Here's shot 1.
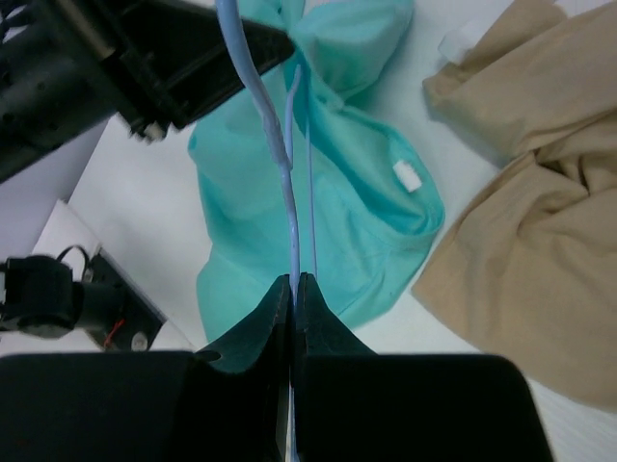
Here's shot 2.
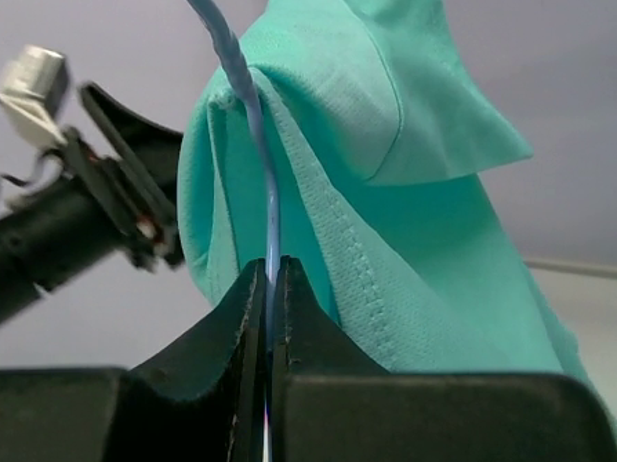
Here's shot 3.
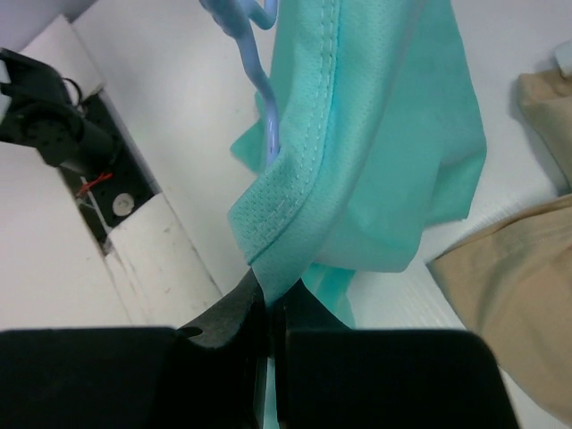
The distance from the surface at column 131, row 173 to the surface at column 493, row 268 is 411 mm.
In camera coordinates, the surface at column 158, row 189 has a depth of 433 mm.
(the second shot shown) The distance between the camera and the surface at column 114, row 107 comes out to 307 mm.
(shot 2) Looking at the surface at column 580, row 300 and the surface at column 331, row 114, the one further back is the surface at column 580, row 300.
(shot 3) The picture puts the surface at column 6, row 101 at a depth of 315 mm.
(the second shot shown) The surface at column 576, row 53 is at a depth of 637 mm.
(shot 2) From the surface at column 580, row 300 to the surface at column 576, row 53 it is 305 mm.
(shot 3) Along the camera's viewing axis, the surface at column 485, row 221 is 317 mm out.
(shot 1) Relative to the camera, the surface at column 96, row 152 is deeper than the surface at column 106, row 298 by 165 mm.
